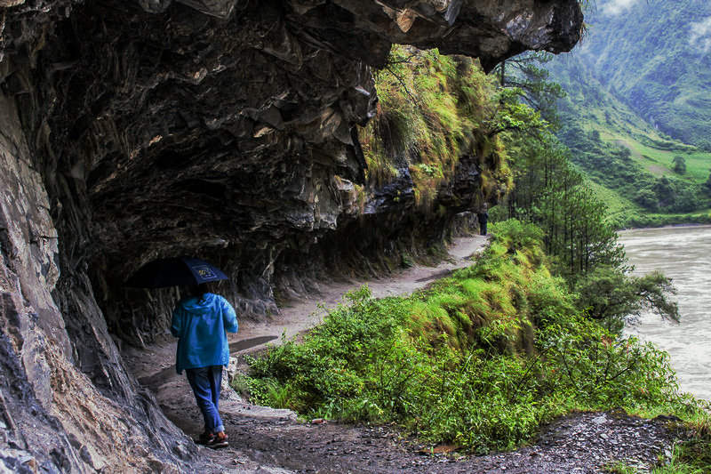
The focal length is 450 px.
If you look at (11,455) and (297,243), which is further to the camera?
(297,243)

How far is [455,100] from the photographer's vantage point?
18734mm

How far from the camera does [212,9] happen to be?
3.11 metres

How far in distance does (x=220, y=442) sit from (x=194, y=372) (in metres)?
0.70

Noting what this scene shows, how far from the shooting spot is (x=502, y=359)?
248 inches

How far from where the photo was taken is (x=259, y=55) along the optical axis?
4469 millimetres

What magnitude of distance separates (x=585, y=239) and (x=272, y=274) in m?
20.1

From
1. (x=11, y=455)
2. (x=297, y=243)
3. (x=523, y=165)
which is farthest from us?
(x=523, y=165)

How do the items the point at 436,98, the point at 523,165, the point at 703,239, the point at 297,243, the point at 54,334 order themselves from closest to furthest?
the point at 54,334 < the point at 297,243 < the point at 436,98 < the point at 523,165 < the point at 703,239

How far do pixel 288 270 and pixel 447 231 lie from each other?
14486 millimetres

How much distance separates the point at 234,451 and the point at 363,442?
143 centimetres

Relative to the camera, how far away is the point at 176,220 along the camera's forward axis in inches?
306

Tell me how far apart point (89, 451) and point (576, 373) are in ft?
20.5

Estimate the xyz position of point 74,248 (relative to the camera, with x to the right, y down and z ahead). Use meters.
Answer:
(-3.03, 0.12, 4.88)

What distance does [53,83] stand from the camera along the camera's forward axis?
3.61m

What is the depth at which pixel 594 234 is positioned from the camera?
81.7ft

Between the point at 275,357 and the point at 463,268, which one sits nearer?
the point at 275,357

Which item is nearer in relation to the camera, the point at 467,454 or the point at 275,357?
the point at 467,454

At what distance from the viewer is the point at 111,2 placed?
3.22m

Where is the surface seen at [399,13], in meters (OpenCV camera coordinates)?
(0.34, -1.70, 3.46)

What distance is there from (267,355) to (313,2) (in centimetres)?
572

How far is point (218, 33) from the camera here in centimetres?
380

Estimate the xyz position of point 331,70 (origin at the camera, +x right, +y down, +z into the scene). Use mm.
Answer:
(-255, -1802, 4902)
